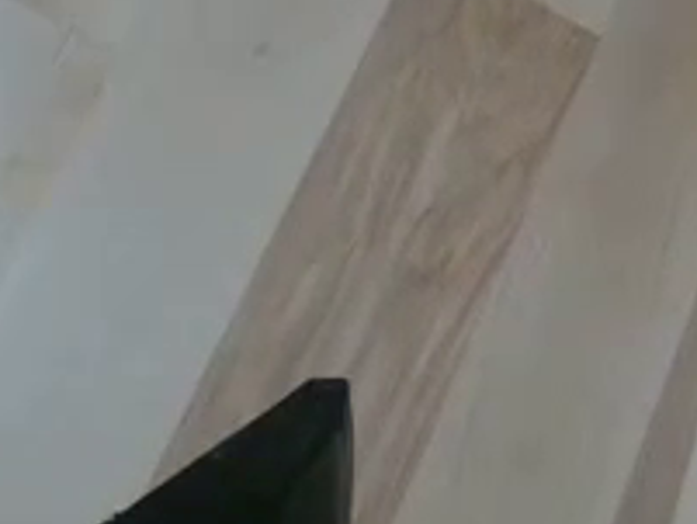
<question>What's the distance from my viewpoint to point (293, 175)?</question>
<answer>23.5 centimeters.</answer>
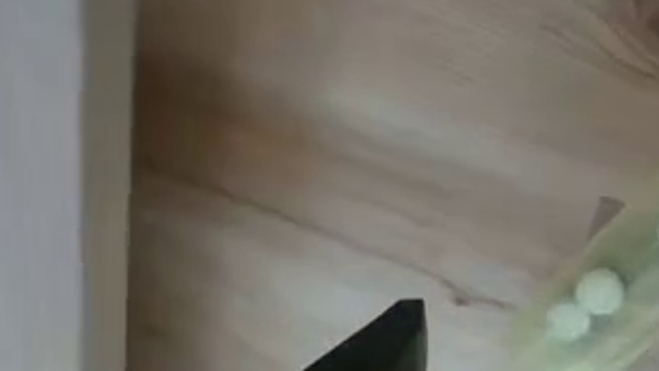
<question>What's the distance from my viewpoint to point (452, 292)?</question>
<answer>16.2 centimeters.</answer>
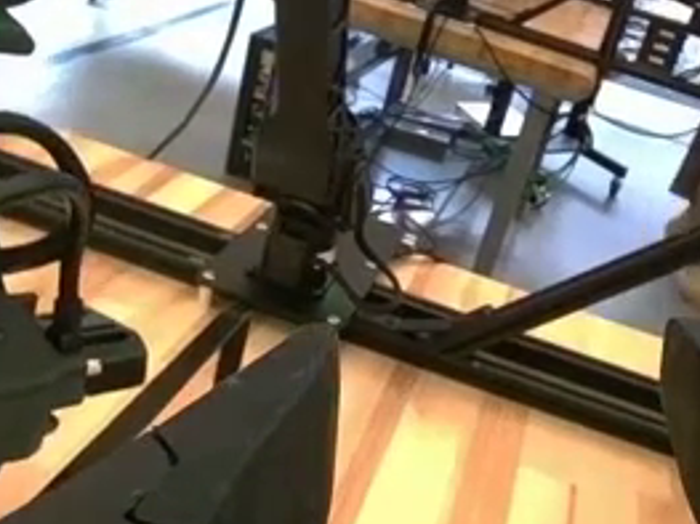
<question>What's the distance from my viewpoint to point (610, 272)?</question>
<answer>61.8 centimeters.</answer>
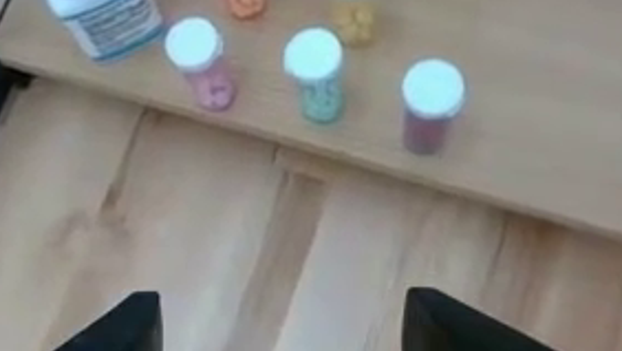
<question>What's the distance from my viewpoint to point (303, 338)?</question>
<answer>40.1 centimeters.</answer>
